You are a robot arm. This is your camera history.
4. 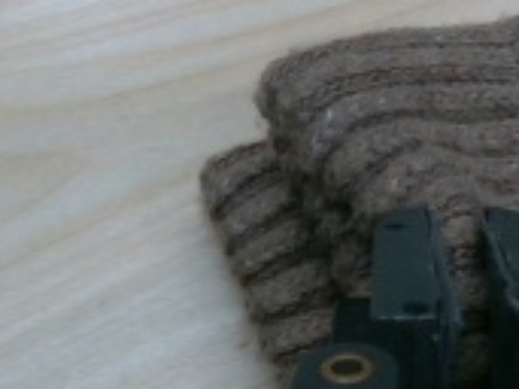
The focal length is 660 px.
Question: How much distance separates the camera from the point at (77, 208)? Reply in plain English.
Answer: 154 millimetres or so.

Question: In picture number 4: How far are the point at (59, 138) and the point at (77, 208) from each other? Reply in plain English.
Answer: roughly 18 millimetres

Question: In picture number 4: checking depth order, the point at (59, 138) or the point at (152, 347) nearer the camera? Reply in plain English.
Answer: The point at (152, 347) is nearer.

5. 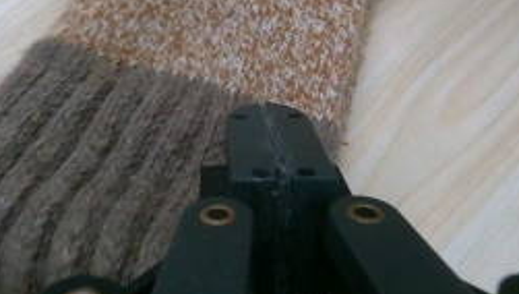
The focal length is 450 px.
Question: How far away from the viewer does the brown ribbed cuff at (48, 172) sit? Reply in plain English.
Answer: It's about 94 millimetres away.

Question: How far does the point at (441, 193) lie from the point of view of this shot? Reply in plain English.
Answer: Its depth is about 137 millimetres.

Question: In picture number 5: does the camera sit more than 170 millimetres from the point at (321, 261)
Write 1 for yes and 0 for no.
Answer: 0

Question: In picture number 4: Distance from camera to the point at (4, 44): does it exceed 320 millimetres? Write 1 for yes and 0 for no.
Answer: 0

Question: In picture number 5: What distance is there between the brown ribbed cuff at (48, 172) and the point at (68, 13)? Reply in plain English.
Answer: roughly 54 millimetres

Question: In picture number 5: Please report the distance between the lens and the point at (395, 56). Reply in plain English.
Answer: Estimated at 151 millimetres.

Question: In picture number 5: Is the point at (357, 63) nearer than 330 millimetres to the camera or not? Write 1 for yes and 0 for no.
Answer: 1

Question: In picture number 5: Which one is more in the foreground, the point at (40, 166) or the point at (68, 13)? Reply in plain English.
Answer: The point at (40, 166) is nearer the lens.

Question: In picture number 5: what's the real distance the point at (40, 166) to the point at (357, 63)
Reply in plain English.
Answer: It comes to 98 millimetres.

